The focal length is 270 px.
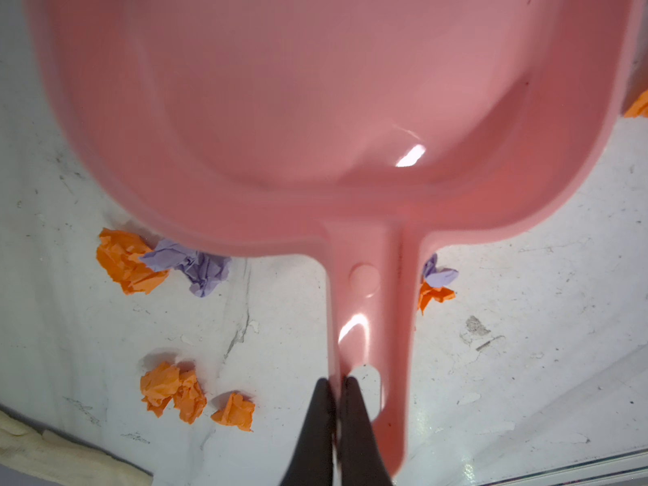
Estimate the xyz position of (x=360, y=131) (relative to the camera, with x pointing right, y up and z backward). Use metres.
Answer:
(0.014, 0.040, -0.105)

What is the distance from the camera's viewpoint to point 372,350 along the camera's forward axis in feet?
0.299

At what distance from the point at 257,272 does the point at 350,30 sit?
0.119 m

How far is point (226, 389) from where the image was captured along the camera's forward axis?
0.749 ft

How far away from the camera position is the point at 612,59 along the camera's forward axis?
0.231 ft

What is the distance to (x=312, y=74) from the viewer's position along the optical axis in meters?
0.100

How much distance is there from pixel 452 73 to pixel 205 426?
317mm

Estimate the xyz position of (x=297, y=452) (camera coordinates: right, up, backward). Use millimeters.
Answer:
(-6, -47, -67)

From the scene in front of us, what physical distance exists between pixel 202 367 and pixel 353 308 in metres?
0.180

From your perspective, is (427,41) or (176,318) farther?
(176,318)

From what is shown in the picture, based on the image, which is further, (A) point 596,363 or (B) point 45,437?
(B) point 45,437

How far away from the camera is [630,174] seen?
111 mm

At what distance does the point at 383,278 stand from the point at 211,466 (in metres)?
0.344

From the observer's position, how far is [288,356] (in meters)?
0.198

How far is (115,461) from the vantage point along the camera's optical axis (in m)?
0.318

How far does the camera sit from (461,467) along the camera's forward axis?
0.824 feet

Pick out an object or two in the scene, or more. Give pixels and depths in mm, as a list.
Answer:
- pink dustpan (293, 105): 104 mm

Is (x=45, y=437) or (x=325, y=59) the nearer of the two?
(x=325, y=59)
